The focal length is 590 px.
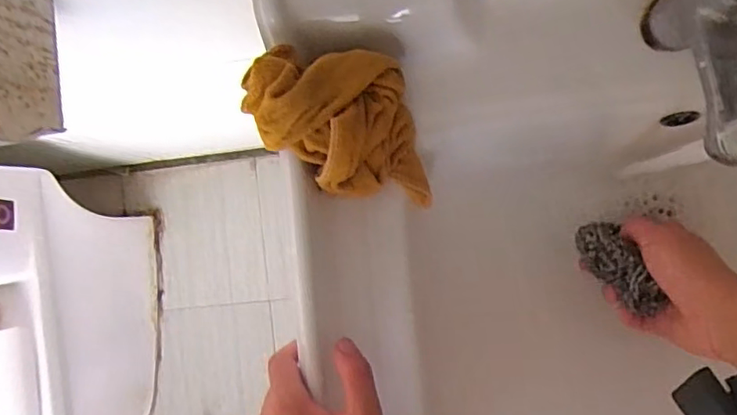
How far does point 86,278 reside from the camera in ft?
3.449

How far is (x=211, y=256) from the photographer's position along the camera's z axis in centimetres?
123.7

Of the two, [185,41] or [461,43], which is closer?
[461,43]

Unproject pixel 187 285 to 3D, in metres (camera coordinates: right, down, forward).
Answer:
(-0.382, 0.164, 1.238)

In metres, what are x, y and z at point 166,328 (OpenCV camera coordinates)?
(-0.427, 0.255, 1.238)

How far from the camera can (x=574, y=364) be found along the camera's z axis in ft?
1.989

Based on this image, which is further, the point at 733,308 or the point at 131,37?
the point at 131,37

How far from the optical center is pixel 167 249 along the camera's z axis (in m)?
1.238

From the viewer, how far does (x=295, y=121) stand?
1.320 ft

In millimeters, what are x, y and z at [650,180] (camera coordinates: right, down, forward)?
(256, -25, 533)

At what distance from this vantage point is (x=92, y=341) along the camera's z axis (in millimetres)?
1105

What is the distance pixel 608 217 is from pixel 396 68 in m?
0.259

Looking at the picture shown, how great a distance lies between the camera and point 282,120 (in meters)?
0.404

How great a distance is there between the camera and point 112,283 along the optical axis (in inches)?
43.91

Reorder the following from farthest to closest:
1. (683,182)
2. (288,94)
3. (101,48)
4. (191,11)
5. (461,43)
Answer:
1. (191,11)
2. (101,48)
3. (683,182)
4. (461,43)
5. (288,94)

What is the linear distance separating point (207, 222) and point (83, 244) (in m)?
0.278

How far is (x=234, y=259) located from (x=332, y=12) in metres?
0.887

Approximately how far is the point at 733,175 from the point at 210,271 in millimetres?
978

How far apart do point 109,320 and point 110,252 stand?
138mm

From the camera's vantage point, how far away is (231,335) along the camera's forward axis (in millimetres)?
1242

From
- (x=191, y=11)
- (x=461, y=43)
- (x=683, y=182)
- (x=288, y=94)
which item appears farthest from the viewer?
(x=191, y=11)

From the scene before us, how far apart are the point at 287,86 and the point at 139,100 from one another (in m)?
0.835

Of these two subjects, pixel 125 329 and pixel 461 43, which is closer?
pixel 461 43
